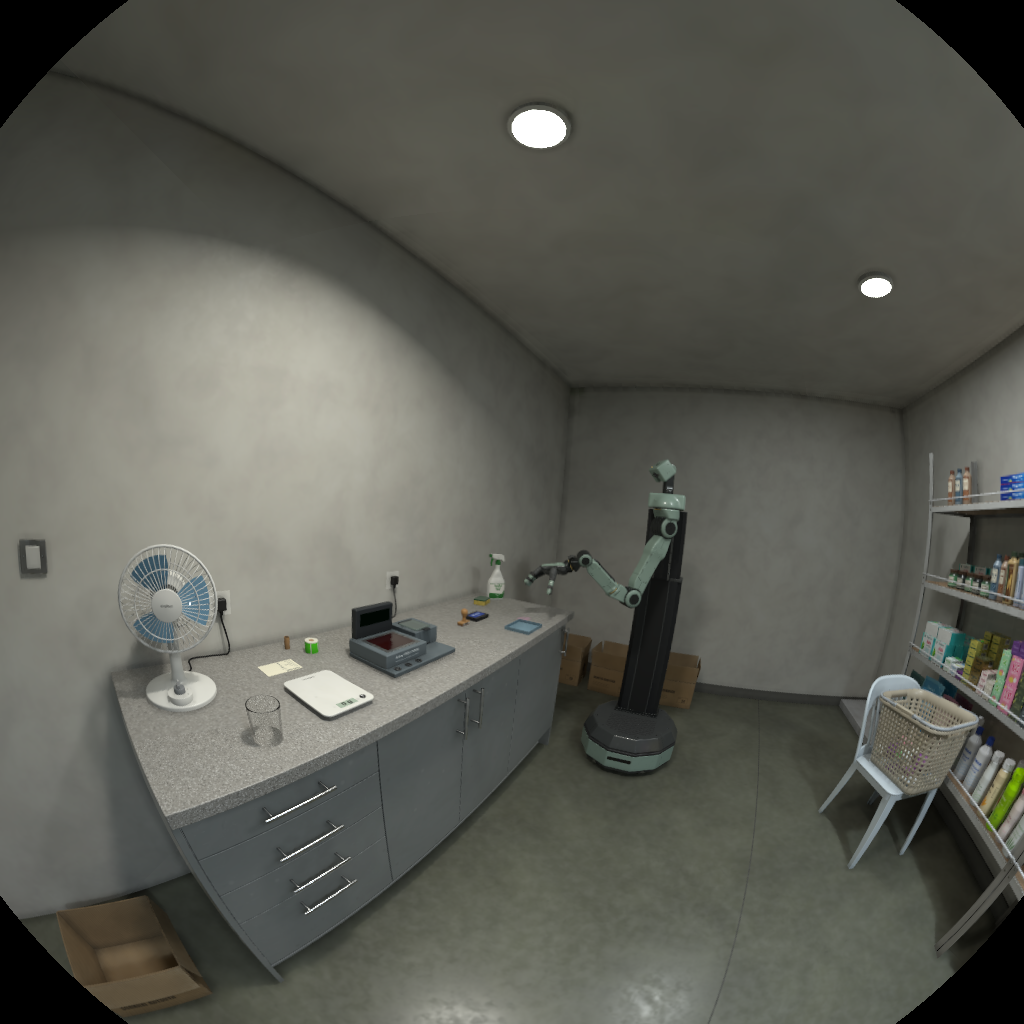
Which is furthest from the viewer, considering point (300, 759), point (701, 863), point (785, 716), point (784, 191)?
point (785, 716)

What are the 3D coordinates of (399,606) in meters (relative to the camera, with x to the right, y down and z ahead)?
(-0.529, 0.444, 1.724)

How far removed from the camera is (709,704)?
2.591 m

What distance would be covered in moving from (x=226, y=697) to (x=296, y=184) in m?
1.696

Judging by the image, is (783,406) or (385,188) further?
(783,406)

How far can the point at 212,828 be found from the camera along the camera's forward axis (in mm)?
396

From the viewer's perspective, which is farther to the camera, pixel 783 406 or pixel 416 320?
pixel 783 406

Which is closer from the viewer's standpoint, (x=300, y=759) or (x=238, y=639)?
(x=300, y=759)

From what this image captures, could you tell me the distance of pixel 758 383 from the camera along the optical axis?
252.9cm

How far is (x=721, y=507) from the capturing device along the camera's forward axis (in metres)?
2.845

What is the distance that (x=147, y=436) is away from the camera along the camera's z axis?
27.69 inches

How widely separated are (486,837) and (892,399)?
13.225 ft

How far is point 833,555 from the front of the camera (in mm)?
2366

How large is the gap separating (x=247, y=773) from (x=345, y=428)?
1203mm

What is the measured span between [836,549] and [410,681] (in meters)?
3.230

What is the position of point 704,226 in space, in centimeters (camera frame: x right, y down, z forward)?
(74.9, -111.1, 107.9)

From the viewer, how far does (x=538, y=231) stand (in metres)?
1.315

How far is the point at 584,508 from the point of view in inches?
133.83

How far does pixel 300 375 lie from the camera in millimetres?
1147

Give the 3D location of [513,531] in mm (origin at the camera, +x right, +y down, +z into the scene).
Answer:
(11, 137, 2700)

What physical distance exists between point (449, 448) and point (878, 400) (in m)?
3.408

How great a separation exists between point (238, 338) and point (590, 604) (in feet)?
10.506

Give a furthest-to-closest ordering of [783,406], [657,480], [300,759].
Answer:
[783,406] → [657,480] → [300,759]
